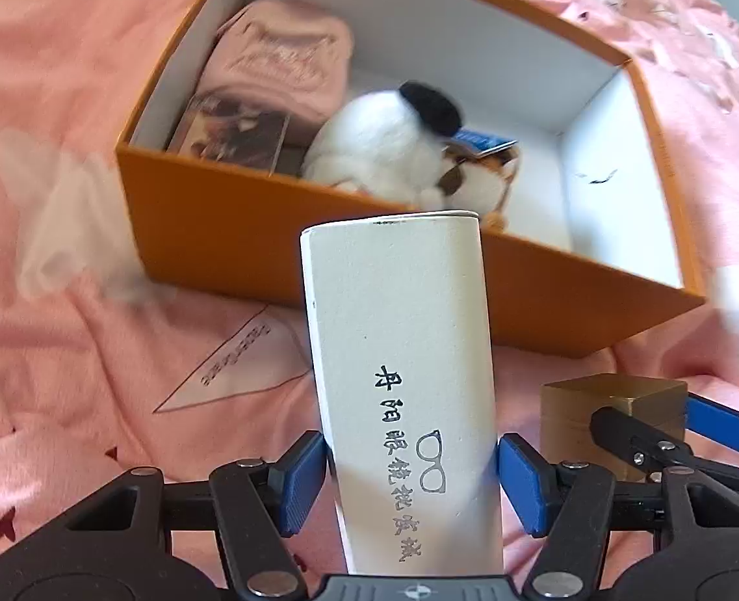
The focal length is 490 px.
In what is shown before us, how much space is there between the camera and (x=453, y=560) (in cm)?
12.6

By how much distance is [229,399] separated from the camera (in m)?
0.24

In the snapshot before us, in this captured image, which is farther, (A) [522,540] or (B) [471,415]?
(A) [522,540]

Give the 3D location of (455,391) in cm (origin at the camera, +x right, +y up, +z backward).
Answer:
(2.2, -2.3, -12.1)

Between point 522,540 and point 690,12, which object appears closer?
point 522,540

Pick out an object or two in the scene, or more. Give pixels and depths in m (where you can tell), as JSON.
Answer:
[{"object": "tall white glasses case", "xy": [402, 374]}, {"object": "open orange box", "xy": [233, 231], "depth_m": 0.200}, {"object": "small gold box", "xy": [572, 421], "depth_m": 0.217}, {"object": "dark card", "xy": [233, 133], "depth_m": 0.236}, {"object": "pink pouch", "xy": [285, 55], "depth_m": 0.267}, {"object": "black ear", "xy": [432, 110], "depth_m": 0.232}]

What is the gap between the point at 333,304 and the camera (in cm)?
12.1

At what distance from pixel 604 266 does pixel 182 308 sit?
0.688ft

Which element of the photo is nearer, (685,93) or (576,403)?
(576,403)

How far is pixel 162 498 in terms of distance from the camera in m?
0.08

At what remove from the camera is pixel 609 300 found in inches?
9.03

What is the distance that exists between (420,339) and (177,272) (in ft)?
0.54

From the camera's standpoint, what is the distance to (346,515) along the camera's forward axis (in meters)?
0.12

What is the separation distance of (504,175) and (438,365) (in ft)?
0.62

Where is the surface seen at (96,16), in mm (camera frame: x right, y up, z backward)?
(-206, 210, -272)

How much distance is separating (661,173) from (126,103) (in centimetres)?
35.4

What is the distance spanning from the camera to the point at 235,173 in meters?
0.17

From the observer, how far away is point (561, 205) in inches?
14.43
